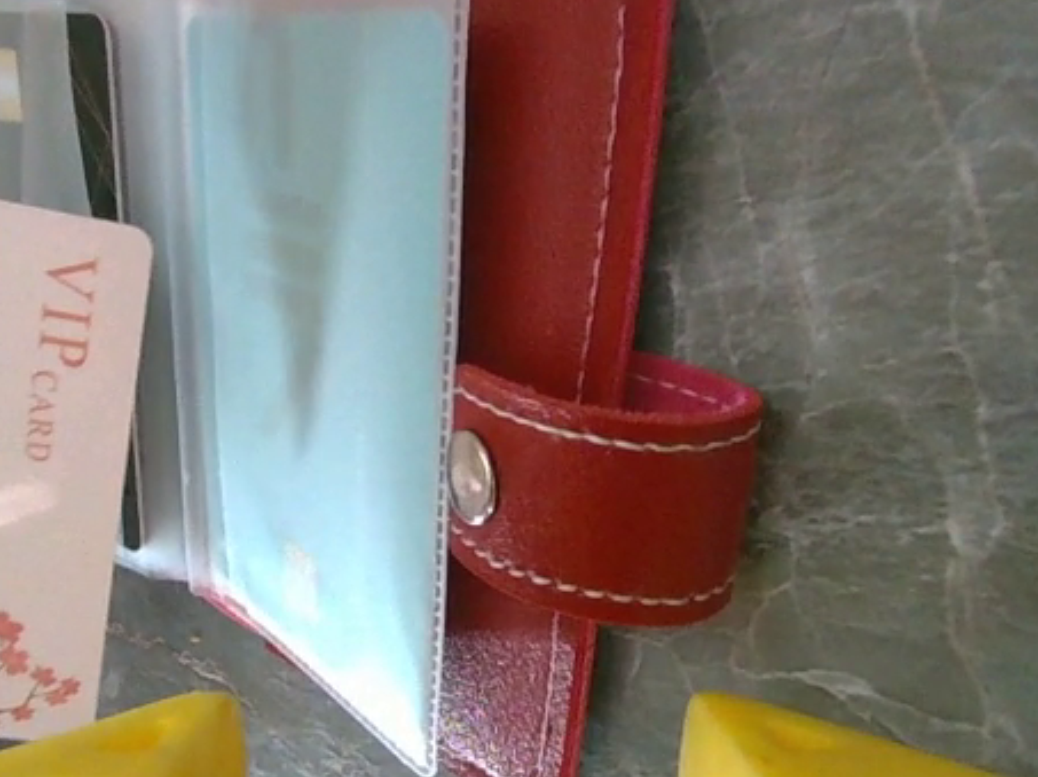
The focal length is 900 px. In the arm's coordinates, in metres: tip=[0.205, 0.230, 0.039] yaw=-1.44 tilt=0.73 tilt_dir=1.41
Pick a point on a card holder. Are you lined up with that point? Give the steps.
Card holder: pixel (555, 154)
Where the gripper would land if lowered vertically: (559, 665)
Error right in the picture ≈ 0.000 m
Error up in the picture ≈ 0.059 m
Picture right, in the arm's axes = (cos(yaw), sin(yaw)) = (cos(-1.44), sin(-1.44)) = (0.130, -0.991)
Picture up, in the arm's axes = (-sin(yaw), cos(yaw)) = (0.991, 0.130)
Move = error right × picture right + error up × picture up = 0.000 × (0.130, -0.991) + 0.059 × (0.991, 0.130) = (0.058, 0.008) m
New position = tip + move = (0.205, 0.230) + (0.058, 0.008) = (0.263, 0.238) m
Length of the move = √(0.058² + 0.008²) = 0.059 m
Lined up (within 0.02 m)? 0.059 ≥ 0.02, so no
